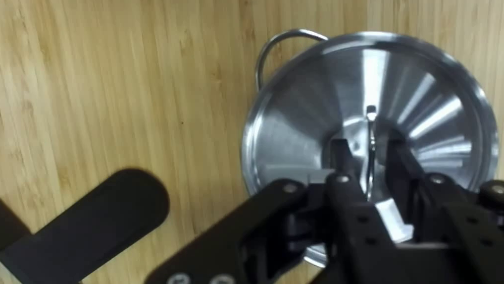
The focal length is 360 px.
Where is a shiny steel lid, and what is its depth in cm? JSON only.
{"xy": [373, 84], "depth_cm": 17.6}
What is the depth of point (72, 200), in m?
0.270
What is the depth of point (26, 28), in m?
0.239
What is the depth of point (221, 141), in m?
0.250
